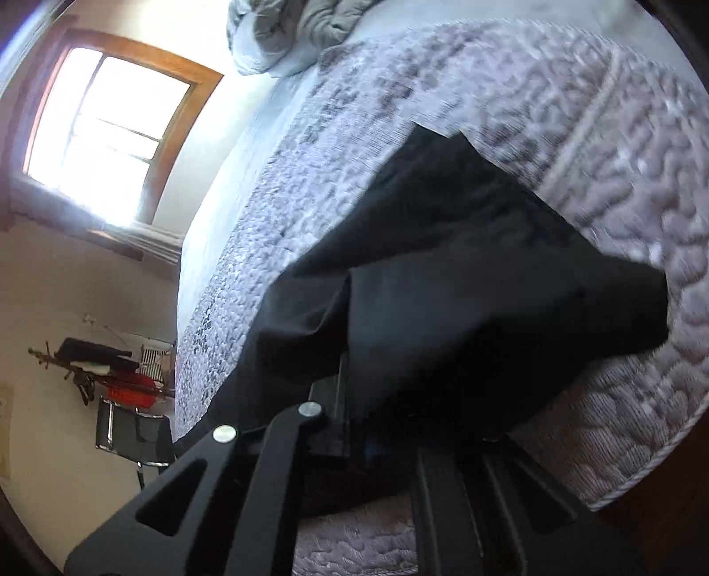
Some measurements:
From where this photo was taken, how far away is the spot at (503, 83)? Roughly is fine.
Around 15 cm.
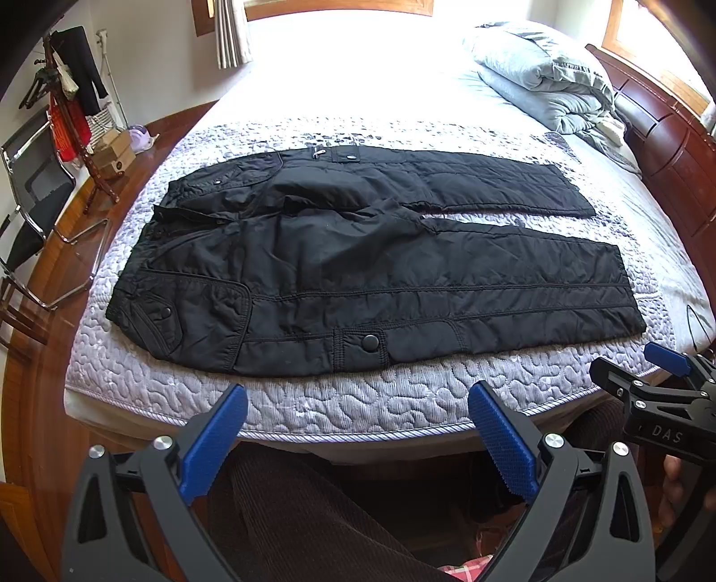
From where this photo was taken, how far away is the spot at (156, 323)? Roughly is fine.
Around 29 cm.
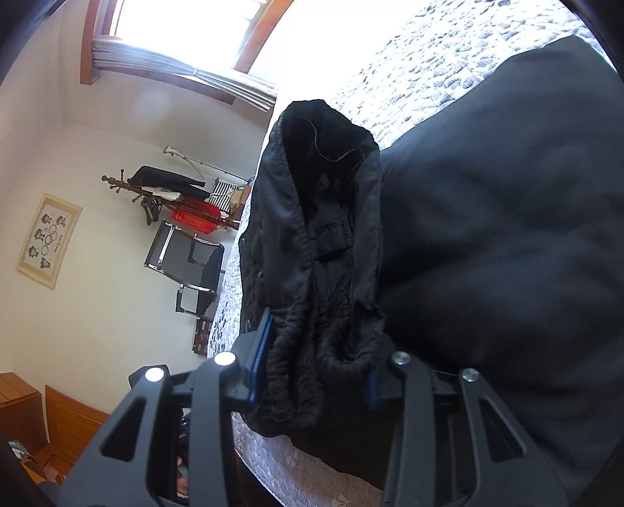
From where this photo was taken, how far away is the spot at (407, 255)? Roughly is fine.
Around 10 cm.
